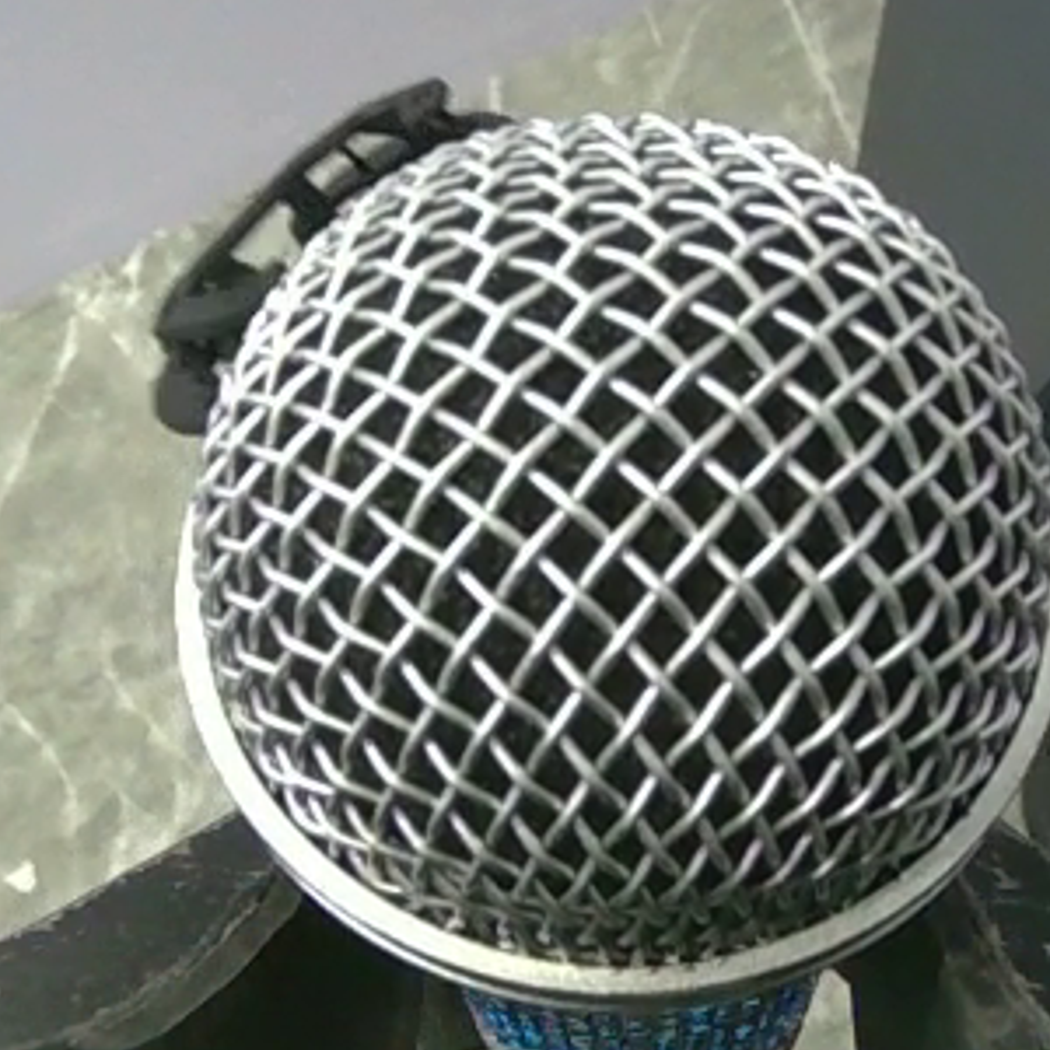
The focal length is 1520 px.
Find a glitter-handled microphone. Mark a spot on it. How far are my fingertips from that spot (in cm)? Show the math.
Where the fingertips would meet: at (655, 723), depth ≈ 14.9 cm
Glitter-handled microphone: at (624, 586), depth ≈ 8.0 cm
Forward = object depth − fingertip depth = 8.0 − 14.9 = -6.9 cm
Right of the fingertips ≈ 0.1 cm
Down from the fingertips ≈ -1.5 cm
Total distance = √(forward² + right² + down²) = √((-6.9)² + 0.1² + (-1.5)²) = 7.1 cm
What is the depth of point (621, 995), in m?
0.078
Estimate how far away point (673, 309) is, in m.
0.084
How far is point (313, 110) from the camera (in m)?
0.674
